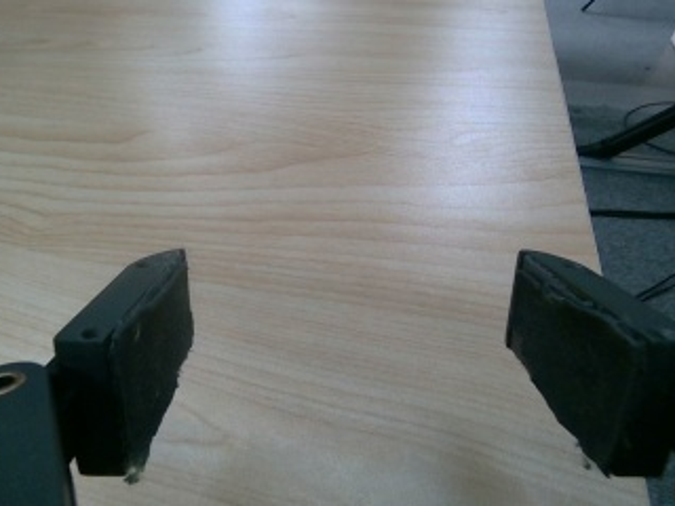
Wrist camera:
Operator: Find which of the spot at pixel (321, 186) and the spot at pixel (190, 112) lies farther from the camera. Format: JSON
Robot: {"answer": "spot at pixel (190, 112)"}
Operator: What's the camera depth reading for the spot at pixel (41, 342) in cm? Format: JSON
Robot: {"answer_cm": 14.1}
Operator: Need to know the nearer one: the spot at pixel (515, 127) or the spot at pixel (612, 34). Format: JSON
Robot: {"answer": "spot at pixel (515, 127)"}
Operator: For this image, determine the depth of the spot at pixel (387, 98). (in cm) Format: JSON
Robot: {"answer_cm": 24.0}
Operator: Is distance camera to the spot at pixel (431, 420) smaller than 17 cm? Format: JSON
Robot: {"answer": true}
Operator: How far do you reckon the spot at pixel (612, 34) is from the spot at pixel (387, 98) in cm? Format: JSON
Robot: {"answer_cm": 209.7}
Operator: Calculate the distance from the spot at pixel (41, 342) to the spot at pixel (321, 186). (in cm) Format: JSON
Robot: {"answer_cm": 11.6}
